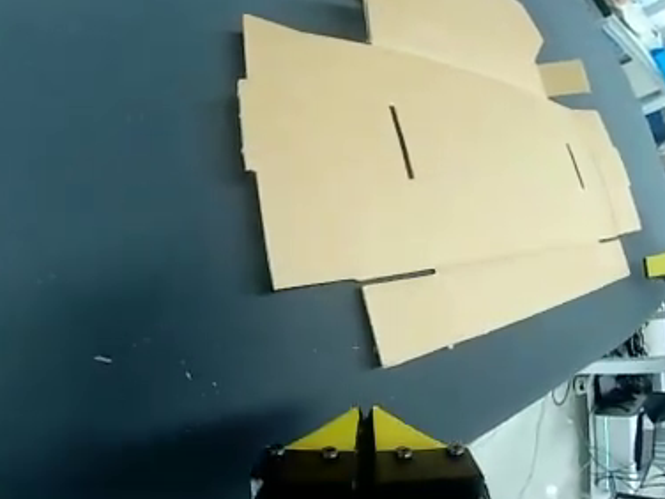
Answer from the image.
Question: If I'm looking through this camera, how far away is pixel 317,250 (cm)? Number only.
Answer: 15.5

Question: the camera and pixel 336,69 less than 9cm apart? (Y/N)
Answer: N

Question: Which of these is closer to the viewer: pixel 389,76 or pixel 317,261?
Answer: pixel 317,261

Question: What's the distance to pixel 533,409 from the camera position (cm)? Number only.
Answer: 118.2

Question: Could you work out the distance between pixel 389,76 and pixel 453,386 (cm)? Number only.
Answer: 17.5

Question: Can you tell how far pixel 453,386 is from the camera (cm)? Number only.
Answer: 16.8

Question: Depth estimate for pixel 230,183, please. I need it in cm. Number only.
Answer: 14.8

